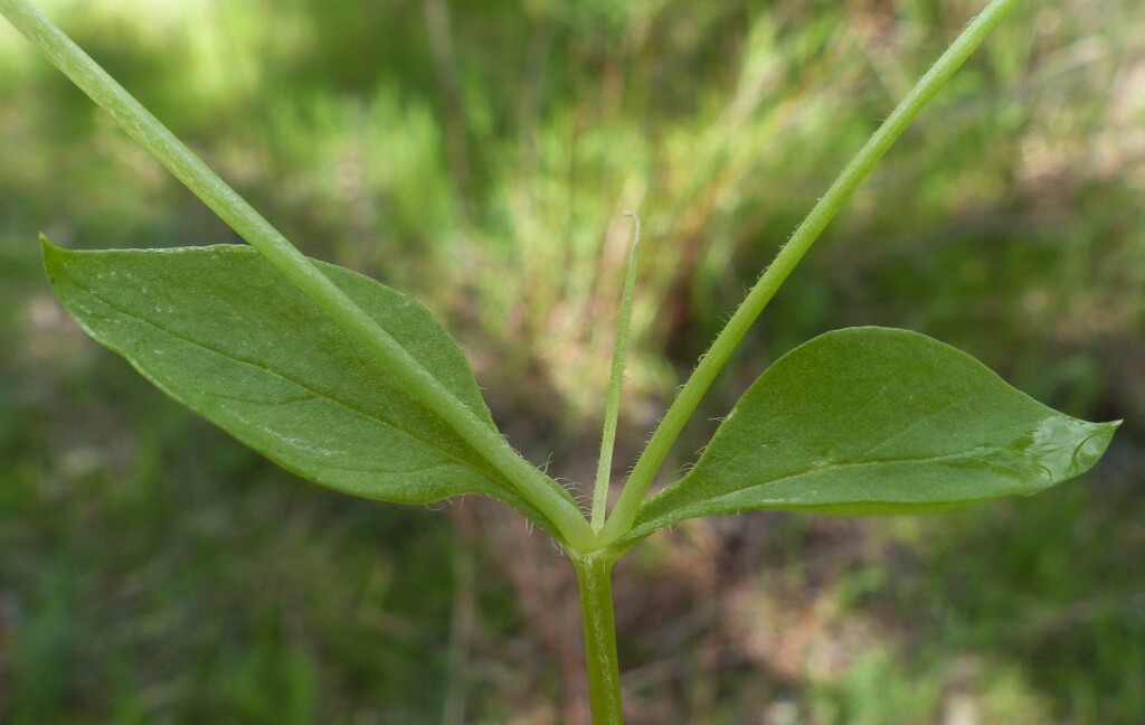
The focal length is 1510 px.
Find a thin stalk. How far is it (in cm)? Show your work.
Pixel: (615, 384)
Endpoints: (597, 530), (637, 216)
Size in pixels = √((637 - 597)² + (530 - 216)²) = 317 px
Physical size ≈ 1.1 cm
Depth = focal length · physical size / size in pixels = 1510 · 1.1 / 317 = 5.2 cm
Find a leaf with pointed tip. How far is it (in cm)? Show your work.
Pixel: (284, 366)
Endpoints: (44, 248), (541, 517)
Size in pixels = √((541 - 44)² + (517 - 248)²) = 565 px
Physical size ≈ 1.9 cm
Depth = focal length · physical size / size in pixels = 1510 · 1.9 / 565 = 5.1 cm
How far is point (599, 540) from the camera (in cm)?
5.2
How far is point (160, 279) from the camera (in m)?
0.051
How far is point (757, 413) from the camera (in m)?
0.054
